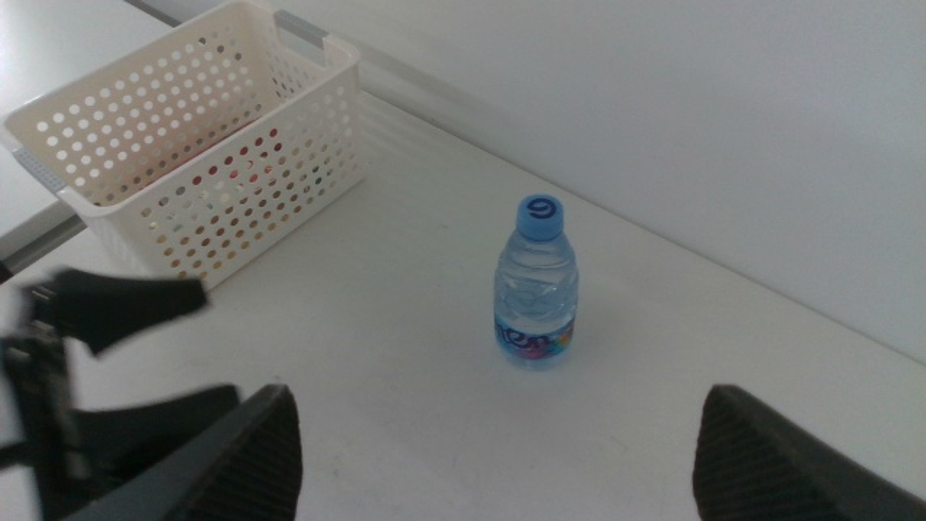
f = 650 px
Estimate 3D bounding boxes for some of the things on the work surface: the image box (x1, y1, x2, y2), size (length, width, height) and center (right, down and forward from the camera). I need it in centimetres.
1. blue plastic water bottle: [495, 194, 579, 369], [6.0, 3.2, 17.2], [5.5, 2.8, 48.8] cm

